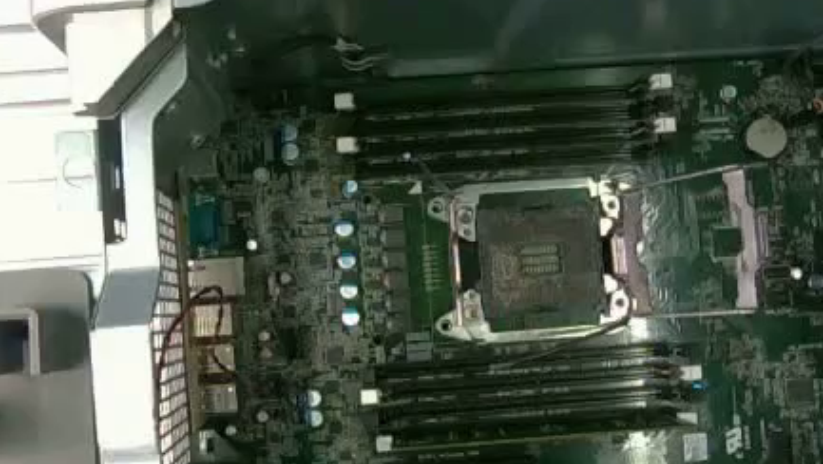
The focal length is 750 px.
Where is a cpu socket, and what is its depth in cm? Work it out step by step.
Pixel: (533, 270)
Opposite edges: (451, 265), (610, 255)
Size in pixels = sqrt((610 - 451)**2 + (265 - 255)**2) = 159 px
Actual size ~ 7.6 cm
Distance = focal length * actual size / size in pixels = 750 * 7.6 / 159 = 35.8 cm
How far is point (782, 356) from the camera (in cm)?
36.1
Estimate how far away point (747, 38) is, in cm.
34.1
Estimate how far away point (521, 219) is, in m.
0.358
